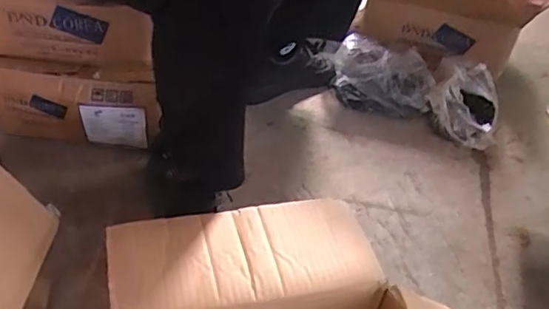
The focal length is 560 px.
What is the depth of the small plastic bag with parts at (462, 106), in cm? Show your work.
Endpoints: (464, 62), (464, 146)
True size ≈ 16.5 cm
Size in the image = 146 - 62 = 84 px
Distance from the camera = focal length · true size / size in the image = 560 · 16.5 / 84 = 110.0 cm
